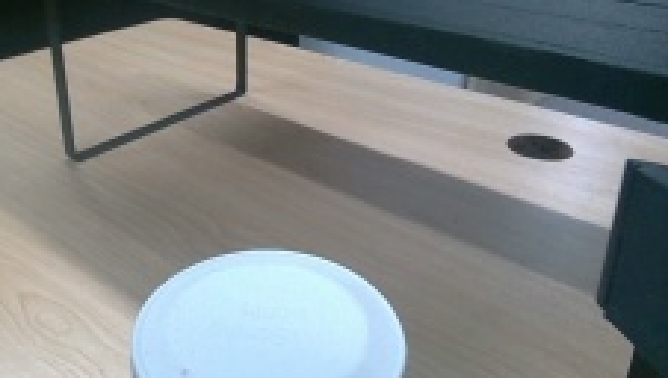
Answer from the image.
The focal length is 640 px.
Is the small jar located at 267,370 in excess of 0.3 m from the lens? No.
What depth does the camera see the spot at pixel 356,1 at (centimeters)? ~32.0 cm.
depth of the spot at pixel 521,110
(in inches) ~27.0 in.
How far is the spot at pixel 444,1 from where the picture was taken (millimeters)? ~322 mm.
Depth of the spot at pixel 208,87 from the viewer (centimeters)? ~70.3 cm.
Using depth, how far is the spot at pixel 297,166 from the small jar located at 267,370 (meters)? ~0.424 m.
